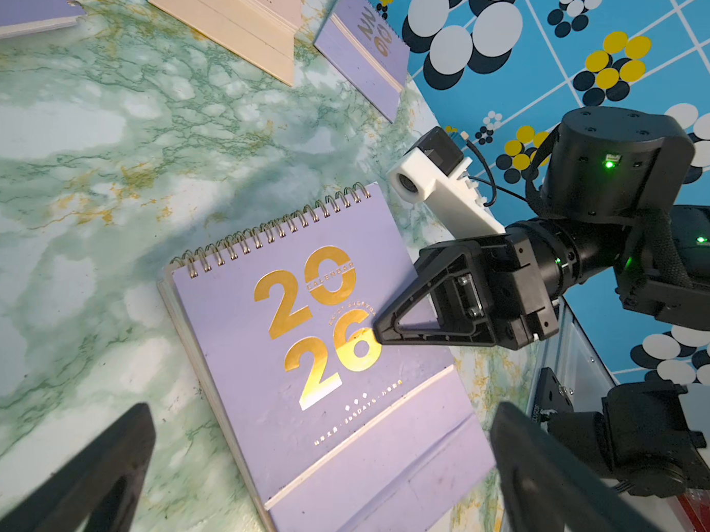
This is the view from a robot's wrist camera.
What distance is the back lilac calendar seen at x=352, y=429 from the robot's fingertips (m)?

0.147 metres

